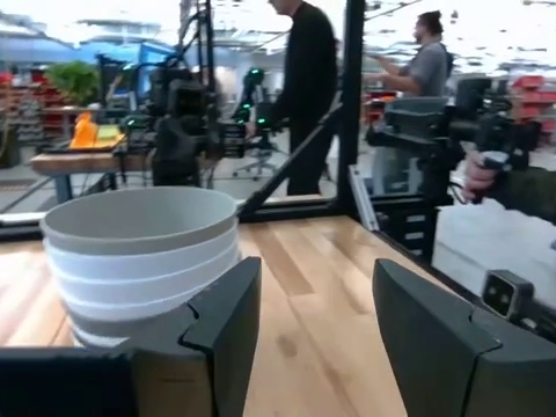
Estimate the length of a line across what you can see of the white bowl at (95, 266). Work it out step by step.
True span ≈ 12.9 cm
Opposite edges: (51, 261), (225, 249)
Span in pixels = √((225 − 51)² + (261 − 249)²) = 174 px
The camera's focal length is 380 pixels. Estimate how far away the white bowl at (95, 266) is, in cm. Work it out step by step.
Depth = focal length × true span ÷ span in pixels = 380 × 12.9 ÷ 174 = 28.2 cm
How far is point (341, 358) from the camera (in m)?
0.382
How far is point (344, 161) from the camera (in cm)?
81.0
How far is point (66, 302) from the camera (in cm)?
28.5
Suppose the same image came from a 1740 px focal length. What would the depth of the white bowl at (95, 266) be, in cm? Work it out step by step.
Depth = focal length × true span ÷ span in pixels = 1740 × 12.9 ÷ 174 = 129.0 cm
